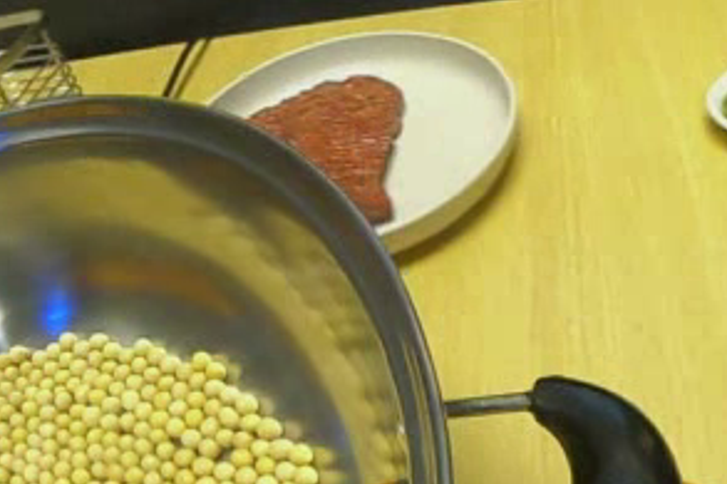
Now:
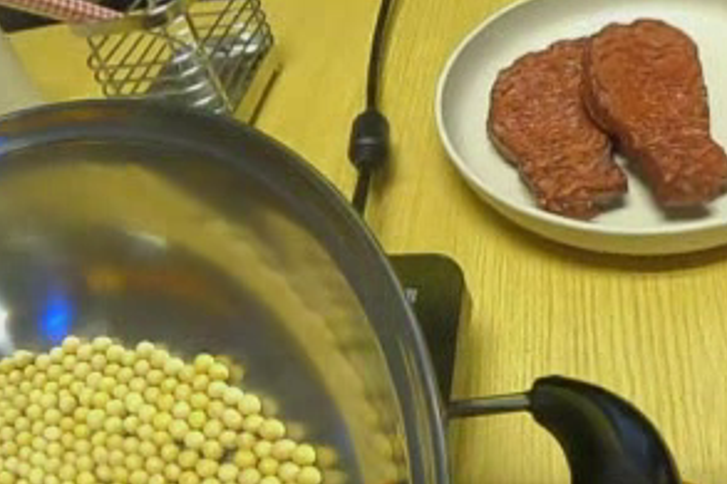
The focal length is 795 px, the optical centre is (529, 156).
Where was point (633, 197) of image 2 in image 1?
hidden
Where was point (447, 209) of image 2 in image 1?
hidden
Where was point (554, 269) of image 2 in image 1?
hidden
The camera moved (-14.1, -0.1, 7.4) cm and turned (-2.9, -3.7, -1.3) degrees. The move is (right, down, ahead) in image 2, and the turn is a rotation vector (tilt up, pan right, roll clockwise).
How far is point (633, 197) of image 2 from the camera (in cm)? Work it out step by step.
Same point in image 1: hidden, so can't triangulate
Depth ≈ 35.2 cm
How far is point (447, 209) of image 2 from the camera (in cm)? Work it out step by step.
Same point in image 1: hidden, so can't triangulate
Depth ≈ 36.5 cm
